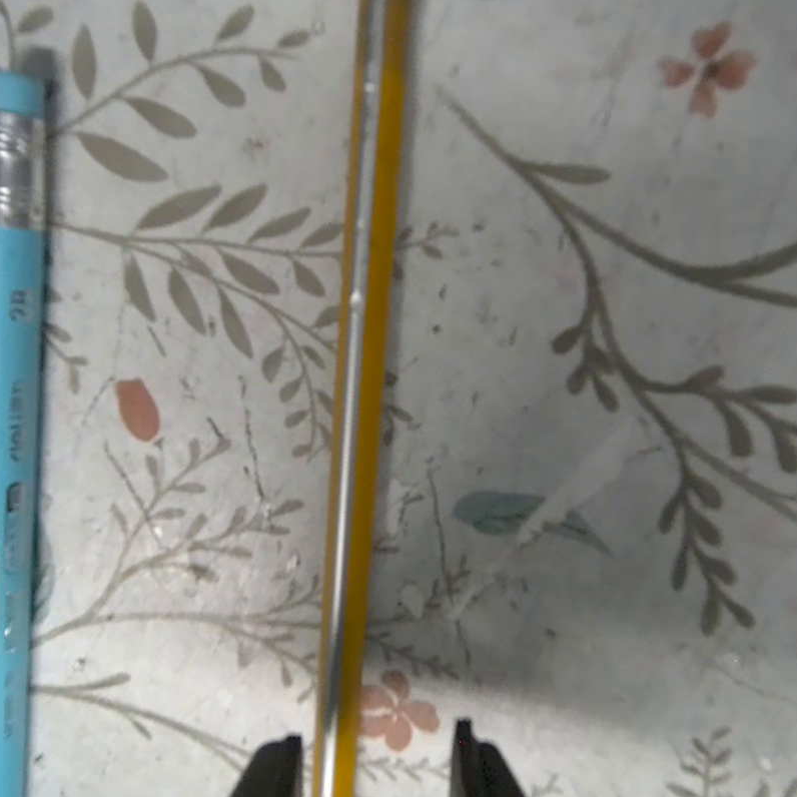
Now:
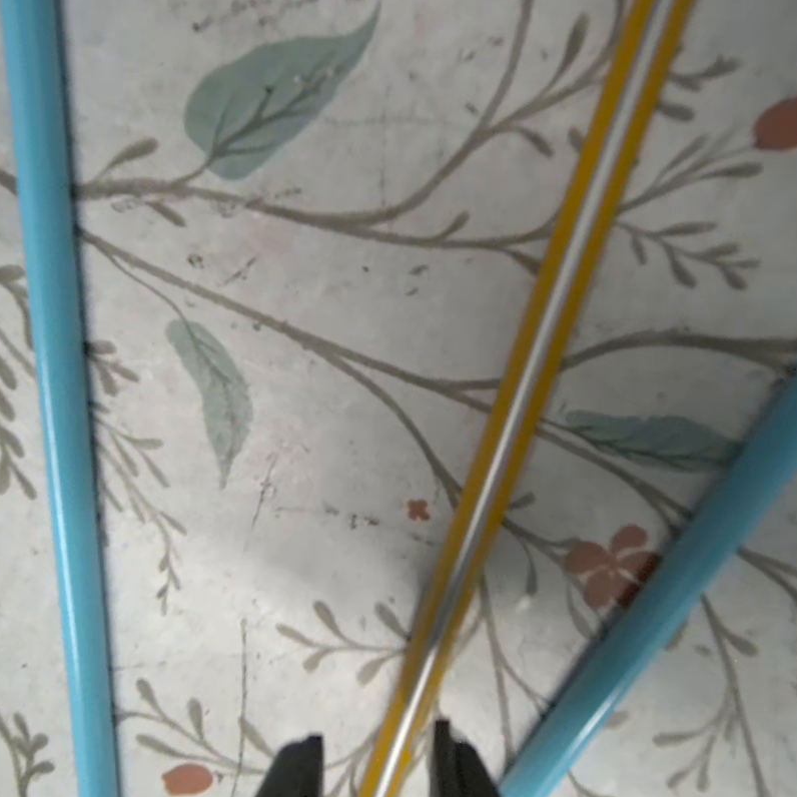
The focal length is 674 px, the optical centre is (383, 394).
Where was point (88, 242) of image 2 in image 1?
out of view
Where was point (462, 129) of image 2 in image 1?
out of view
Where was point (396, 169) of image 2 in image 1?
out of view
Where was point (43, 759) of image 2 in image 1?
out of view
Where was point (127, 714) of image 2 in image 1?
out of view
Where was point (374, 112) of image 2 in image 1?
out of view
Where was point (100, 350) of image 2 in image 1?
out of view
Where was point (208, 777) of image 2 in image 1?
out of view
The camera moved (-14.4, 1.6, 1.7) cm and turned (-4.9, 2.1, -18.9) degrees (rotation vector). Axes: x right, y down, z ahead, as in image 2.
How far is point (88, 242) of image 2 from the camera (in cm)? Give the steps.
Same point in image 1: out of view, so can't triangulate
Depth ≈ 10.7 cm
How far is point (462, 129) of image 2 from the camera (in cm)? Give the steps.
Same point in image 1: out of view, so can't triangulate
Depth ≈ 9.7 cm
